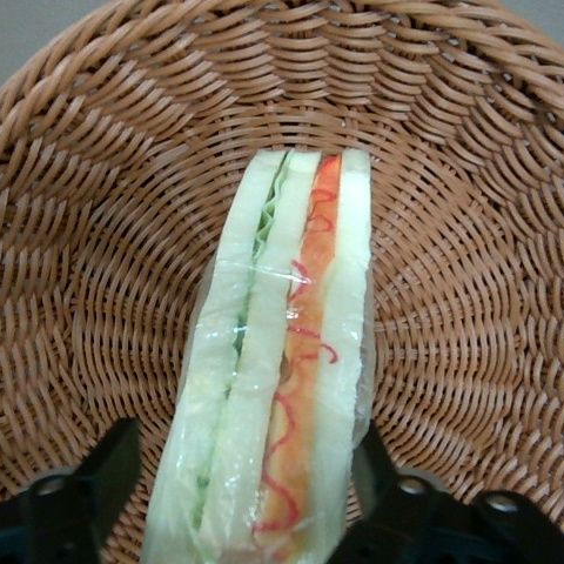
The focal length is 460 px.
In the gripper's forward direction, the gap from the tips to the basket seen at x=45, y=293 measures 53 mm.
The left-right offset of the basket seen at x=45, y=293 with respect to the end effector is 97 mm to the left.
Pointing the fingers straight at the sandwich seen at x=280, y=366 calls for a shift of 11 mm to the right and 36 mm up.
